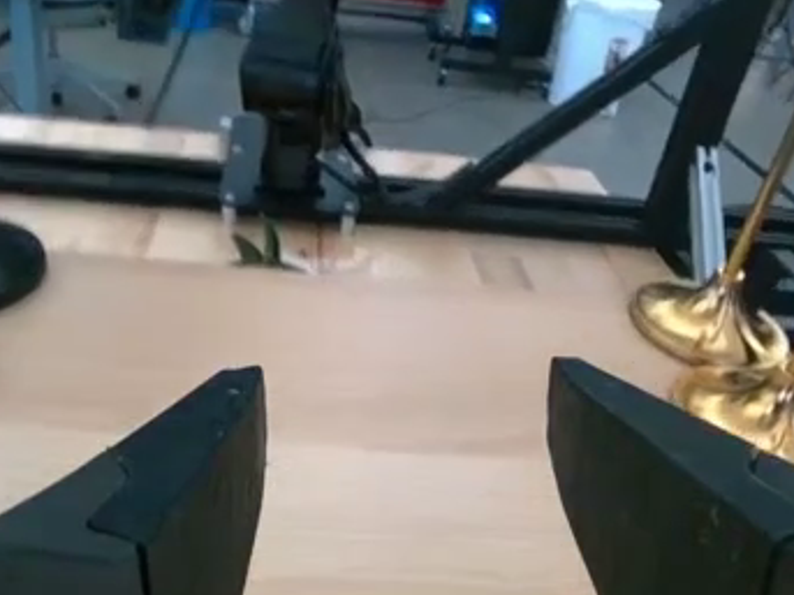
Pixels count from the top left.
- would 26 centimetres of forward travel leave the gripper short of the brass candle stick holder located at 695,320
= No
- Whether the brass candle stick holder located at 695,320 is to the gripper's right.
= Yes
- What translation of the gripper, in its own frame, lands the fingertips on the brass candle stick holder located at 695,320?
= Right: 13.9 centimetres, then down: 7.6 centimetres, then forward: 19.6 centimetres
